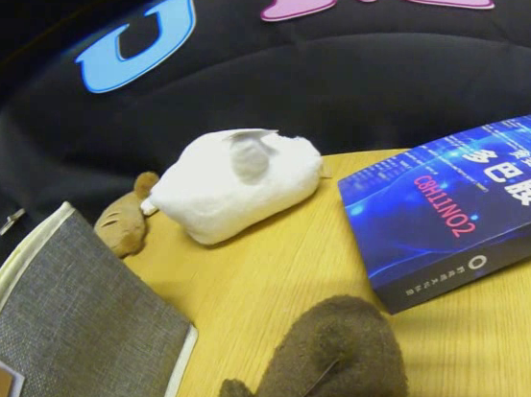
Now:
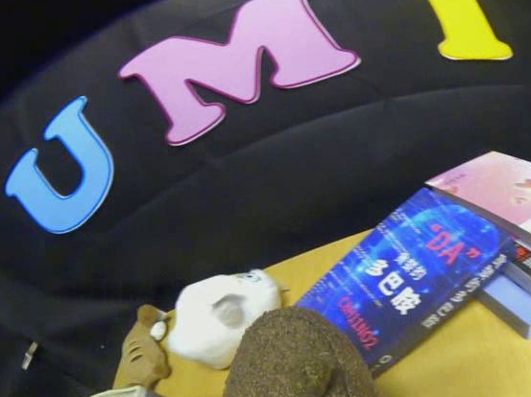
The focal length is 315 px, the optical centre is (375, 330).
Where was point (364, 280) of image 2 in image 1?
[459, 163]
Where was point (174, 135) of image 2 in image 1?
[271, 12]
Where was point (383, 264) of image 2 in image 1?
[491, 154]
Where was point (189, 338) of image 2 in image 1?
[179, 188]
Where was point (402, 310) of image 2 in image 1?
[523, 200]
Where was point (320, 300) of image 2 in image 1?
[383, 176]
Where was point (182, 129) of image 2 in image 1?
[283, 9]
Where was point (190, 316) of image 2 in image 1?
[198, 154]
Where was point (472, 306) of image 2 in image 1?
out of view
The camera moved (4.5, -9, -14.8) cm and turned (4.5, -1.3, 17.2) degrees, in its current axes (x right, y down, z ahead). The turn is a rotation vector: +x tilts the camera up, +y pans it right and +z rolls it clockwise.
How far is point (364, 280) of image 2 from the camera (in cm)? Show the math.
Match in image 1: (459, 163)
Lens distortion: too large to triangulate
Depth ~ 39.2 cm
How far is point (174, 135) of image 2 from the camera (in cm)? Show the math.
Match in image 1: (271, 12)
Lens distortion: too large to triangulate
Depth ~ 36.5 cm
